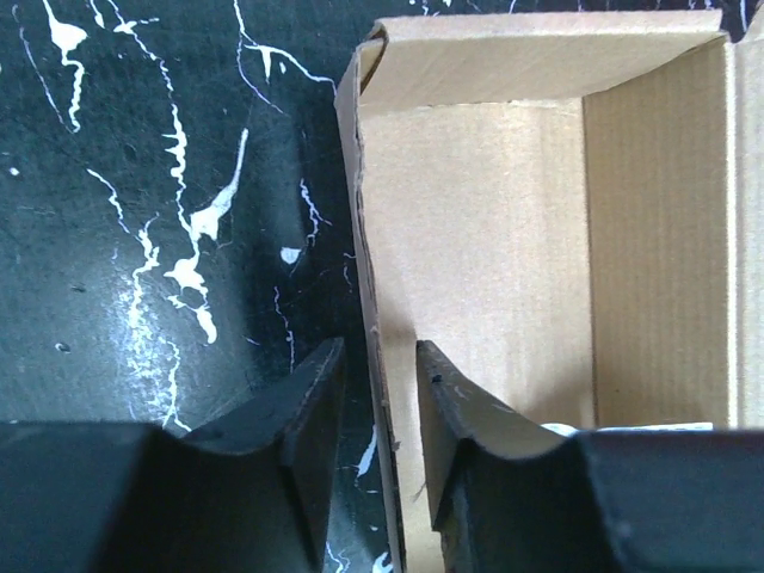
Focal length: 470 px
[request] If you want to line up with the cardboard located at (555, 167), is it a left or a right move?
[reply] Right.
[request] How far ahead along the tool axis is the cardboard located at (555, 167) from the TCP?
[reply] 6 centimeters.
